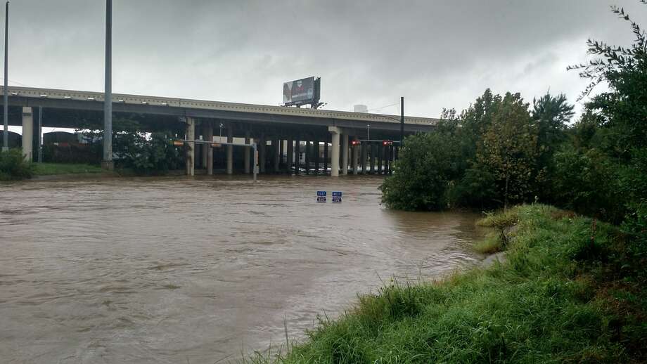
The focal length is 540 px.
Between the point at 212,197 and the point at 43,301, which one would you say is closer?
the point at 43,301

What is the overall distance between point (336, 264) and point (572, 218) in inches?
205

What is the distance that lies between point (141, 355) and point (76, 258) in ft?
21.2

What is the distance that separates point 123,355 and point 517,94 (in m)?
20.6

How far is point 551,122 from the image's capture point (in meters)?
24.4

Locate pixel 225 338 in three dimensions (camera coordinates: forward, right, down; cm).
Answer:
(670, -121, 193)

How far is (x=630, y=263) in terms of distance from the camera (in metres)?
6.44

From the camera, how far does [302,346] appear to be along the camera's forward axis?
536cm

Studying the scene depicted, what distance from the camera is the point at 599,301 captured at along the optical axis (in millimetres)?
5488

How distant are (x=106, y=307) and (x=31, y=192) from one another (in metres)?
27.0

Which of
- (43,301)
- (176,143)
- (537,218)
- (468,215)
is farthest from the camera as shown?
(176,143)

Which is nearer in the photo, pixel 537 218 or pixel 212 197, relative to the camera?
pixel 537 218

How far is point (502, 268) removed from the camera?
7.97 m

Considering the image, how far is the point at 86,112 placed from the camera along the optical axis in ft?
208

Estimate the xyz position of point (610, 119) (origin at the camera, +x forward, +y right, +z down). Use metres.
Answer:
(5.73, 3.03, -0.66)

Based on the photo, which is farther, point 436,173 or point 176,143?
point 176,143

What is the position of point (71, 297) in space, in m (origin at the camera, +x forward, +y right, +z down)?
(8.48, -3.94, 1.81)

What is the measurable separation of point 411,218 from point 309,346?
16.7 meters

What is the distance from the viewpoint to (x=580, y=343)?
473 centimetres

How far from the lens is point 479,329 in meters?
4.71

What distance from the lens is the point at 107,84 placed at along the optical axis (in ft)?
163

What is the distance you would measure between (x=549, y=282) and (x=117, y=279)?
7.26 m

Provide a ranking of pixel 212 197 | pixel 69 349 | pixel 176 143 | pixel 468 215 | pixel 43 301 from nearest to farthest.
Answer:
pixel 69 349 < pixel 43 301 < pixel 468 215 < pixel 212 197 < pixel 176 143
